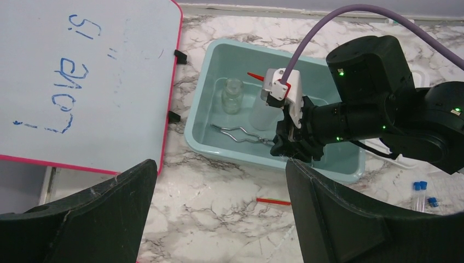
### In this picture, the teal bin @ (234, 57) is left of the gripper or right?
Right

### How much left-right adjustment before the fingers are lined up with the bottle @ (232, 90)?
0.7 cm right

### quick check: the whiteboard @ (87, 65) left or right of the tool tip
Left

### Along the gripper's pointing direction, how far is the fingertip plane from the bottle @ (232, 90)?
27.9 cm

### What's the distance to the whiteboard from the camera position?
38.1 cm

